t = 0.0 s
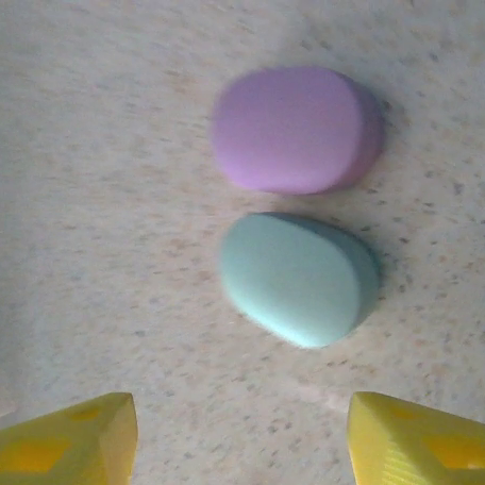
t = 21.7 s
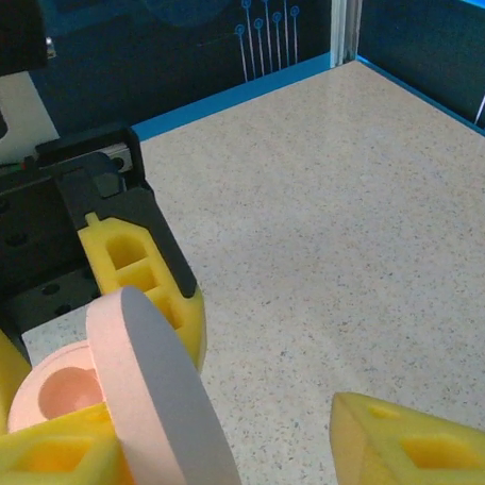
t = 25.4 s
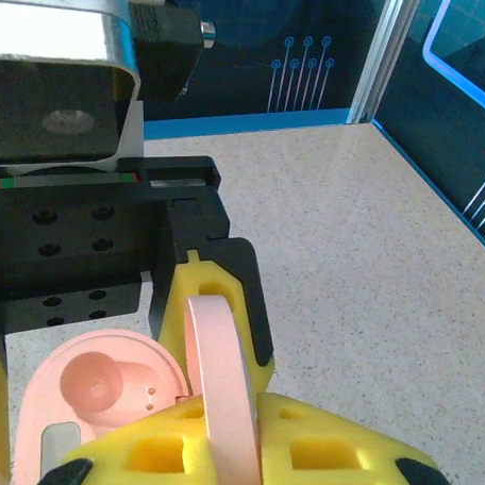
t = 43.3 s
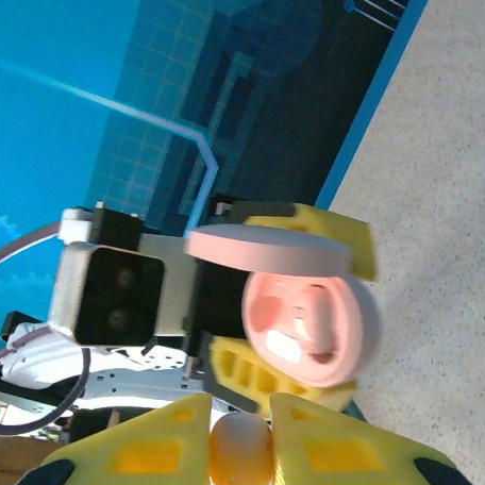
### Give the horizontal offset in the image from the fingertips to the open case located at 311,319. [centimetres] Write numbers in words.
right: two centimetres

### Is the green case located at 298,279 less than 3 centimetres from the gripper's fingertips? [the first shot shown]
no

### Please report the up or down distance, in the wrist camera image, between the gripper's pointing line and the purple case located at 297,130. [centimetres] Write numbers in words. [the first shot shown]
up: five centimetres

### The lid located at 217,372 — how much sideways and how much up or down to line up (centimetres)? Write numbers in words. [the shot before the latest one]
left: zero centimetres / up: two centimetres

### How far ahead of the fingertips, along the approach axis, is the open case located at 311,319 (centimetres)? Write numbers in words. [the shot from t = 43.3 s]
four centimetres

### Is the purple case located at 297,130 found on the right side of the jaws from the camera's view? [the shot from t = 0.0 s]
yes

